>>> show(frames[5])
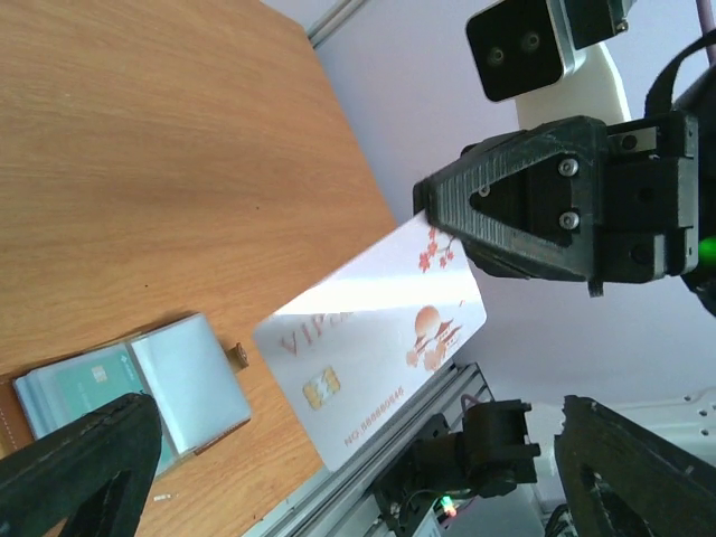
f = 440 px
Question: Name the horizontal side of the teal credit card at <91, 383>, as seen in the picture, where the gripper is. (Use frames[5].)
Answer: right

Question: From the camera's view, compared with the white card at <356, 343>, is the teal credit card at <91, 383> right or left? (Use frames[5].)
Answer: left

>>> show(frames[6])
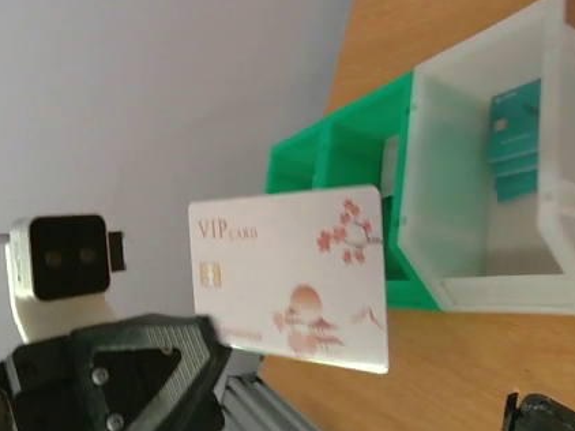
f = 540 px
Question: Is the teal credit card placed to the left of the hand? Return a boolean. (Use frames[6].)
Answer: false

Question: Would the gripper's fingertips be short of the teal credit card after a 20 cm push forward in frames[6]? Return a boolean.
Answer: true

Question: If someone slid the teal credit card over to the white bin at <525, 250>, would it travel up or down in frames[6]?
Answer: down

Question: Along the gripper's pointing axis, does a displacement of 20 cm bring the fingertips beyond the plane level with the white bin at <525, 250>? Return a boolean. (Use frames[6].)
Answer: false

